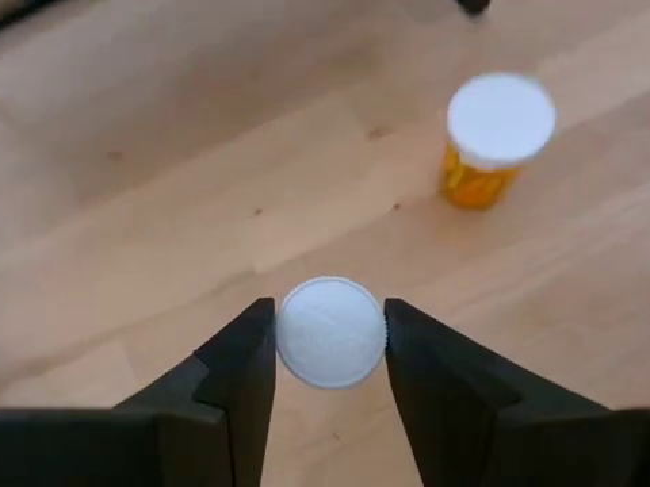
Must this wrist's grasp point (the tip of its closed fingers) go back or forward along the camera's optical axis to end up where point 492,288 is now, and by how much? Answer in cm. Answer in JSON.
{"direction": "forward", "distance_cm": 13.4}

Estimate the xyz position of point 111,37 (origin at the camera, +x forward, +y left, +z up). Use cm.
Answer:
(33.3, 16.9, 16.4)

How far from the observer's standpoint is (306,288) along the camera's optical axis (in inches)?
4.08

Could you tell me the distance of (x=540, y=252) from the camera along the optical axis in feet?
0.809

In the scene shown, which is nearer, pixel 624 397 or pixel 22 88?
pixel 624 397

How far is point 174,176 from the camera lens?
0.944 ft

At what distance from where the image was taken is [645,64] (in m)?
0.273

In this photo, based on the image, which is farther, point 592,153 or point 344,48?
point 344,48

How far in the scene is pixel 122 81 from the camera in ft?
1.042

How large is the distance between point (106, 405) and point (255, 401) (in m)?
0.216

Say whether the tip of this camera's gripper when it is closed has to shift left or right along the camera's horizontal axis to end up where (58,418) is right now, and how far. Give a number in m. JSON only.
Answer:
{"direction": "left", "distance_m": 0.022}

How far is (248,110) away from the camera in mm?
296

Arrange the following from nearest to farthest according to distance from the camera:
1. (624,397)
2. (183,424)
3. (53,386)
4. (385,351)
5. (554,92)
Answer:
(183,424), (385,351), (624,397), (53,386), (554,92)

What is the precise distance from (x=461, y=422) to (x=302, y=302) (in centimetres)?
4.5

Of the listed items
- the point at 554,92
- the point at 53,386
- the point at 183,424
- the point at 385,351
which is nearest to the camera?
the point at 183,424

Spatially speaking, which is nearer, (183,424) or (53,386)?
(183,424)

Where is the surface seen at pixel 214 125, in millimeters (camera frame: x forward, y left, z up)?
(296, 76, 81)

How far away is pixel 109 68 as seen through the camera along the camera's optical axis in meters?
0.324

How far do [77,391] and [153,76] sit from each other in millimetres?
224

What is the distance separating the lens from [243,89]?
302 millimetres

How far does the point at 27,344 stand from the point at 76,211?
92 mm

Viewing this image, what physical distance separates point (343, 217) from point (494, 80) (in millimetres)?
106

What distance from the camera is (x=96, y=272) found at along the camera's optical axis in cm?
27.3

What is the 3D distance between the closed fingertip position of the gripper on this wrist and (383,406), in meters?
0.141

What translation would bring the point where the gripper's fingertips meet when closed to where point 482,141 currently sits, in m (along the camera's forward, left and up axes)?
(0.088, -0.068, 0.065)

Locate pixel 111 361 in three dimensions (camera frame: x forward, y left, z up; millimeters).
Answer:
(254, 129, -72)

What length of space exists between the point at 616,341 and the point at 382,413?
0.122 m
